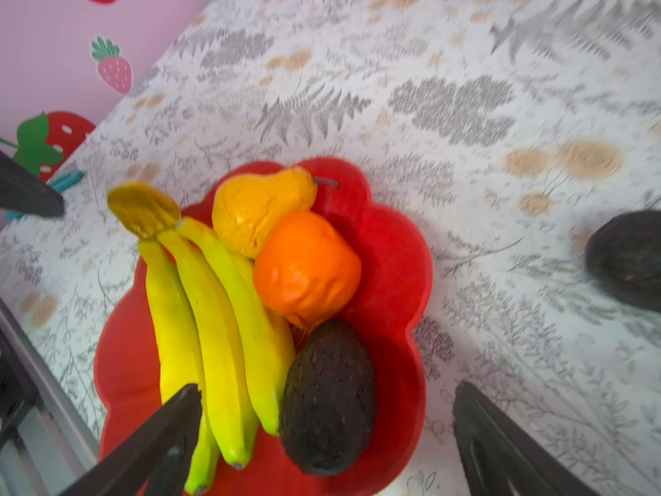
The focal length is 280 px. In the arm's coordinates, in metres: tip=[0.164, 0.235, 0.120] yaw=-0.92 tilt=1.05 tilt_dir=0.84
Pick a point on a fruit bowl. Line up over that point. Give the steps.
Fruit bowl: at (386, 307)
Going straight down, the gripper lands at: (358, 405)
Error right in the picture ≈ 0.016 m
Error up in the picture ≈ 0.054 m
Picture right, in the arm's axes = (cos(yaw), sin(yaw)) = (cos(-0.92), sin(-0.92)) = (0.606, -0.796)
Picture up, in the arm's axes = (-sin(yaw), cos(yaw)) = (0.796, 0.606)
Move = error right * picture right + error up * picture up = 0.016 * (0.606, -0.796) + 0.054 * (0.796, 0.606) = (0.053, 0.020) m
Target = tip + move = (0.164, 0.235) + (0.053, 0.020) = (0.217, 0.255) m
Length of the move = sqrt(0.053^2 + 0.020^2) = 0.057 m
Lined up before the move (within 0.02 m)? 0.057 >= 0.02, so no
